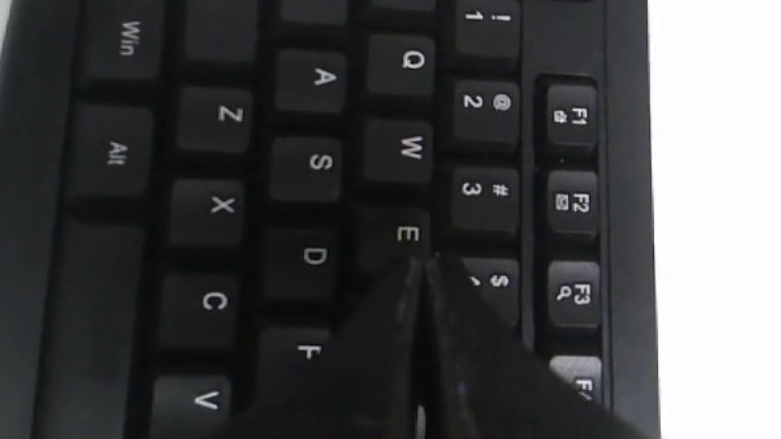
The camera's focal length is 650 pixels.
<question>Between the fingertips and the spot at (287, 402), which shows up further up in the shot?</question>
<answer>the fingertips</answer>
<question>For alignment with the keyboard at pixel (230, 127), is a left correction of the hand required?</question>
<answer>yes</answer>
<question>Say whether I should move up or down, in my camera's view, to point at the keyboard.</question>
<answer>up</answer>
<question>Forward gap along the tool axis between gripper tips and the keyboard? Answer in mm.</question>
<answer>27 mm</answer>
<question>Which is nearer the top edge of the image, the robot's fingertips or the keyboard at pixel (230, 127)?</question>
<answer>the keyboard at pixel (230, 127)</answer>
